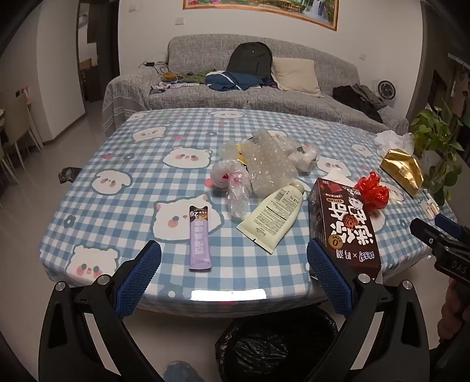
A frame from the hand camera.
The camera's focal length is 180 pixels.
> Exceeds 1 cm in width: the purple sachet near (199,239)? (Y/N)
Y.
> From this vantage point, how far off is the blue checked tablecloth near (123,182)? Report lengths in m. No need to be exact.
0.30 m.
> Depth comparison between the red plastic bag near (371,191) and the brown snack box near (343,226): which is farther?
The red plastic bag.
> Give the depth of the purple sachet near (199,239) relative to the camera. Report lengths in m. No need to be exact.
0.22 m.
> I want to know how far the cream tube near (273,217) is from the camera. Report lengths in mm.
255 mm.
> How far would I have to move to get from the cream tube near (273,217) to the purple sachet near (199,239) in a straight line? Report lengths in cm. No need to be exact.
11 cm.
